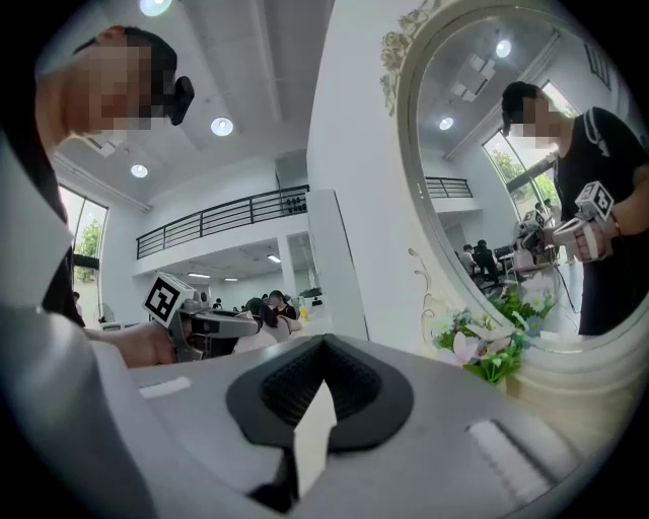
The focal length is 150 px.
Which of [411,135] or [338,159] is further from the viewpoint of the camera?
[338,159]

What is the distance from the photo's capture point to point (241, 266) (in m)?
4.92

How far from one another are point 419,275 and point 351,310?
2.696 feet

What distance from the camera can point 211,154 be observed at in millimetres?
3598

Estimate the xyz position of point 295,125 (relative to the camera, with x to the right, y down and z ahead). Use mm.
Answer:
(-886, -4159, 3827)

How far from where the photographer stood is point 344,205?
3.578ft

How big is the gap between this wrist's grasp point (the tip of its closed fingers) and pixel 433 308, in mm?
368

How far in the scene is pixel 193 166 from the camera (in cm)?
359.9

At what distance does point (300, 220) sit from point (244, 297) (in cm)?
398.8

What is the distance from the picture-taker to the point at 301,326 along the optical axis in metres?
1.39

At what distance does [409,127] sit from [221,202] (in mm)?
4867

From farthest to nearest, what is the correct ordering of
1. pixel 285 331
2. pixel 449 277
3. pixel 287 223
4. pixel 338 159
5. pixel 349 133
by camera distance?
pixel 287 223 > pixel 285 331 > pixel 338 159 > pixel 349 133 > pixel 449 277

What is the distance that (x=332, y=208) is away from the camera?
1253mm

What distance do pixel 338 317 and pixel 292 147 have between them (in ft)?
16.25

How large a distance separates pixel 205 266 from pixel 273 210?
9.737 ft

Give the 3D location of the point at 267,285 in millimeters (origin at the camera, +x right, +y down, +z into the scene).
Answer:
(-2196, 1034, 5650)

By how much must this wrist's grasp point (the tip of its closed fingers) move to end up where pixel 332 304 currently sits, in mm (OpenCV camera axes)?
(67, 293, 1013)

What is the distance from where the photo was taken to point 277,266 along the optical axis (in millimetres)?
5655

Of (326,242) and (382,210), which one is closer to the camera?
(382,210)

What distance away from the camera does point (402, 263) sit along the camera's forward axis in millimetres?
465

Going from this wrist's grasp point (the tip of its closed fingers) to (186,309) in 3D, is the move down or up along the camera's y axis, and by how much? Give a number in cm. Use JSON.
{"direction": "down", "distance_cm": 2.6}

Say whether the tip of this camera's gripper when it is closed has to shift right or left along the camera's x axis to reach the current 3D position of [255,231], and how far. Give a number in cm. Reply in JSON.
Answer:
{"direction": "left", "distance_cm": 168.3}

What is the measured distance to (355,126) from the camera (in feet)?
1.74

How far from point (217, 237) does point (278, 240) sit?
1.68 m

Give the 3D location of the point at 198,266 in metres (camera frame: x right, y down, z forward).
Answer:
(-4.023, 0.239, 4.083)

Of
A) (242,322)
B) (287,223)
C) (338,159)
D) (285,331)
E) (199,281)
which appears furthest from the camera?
(199,281)
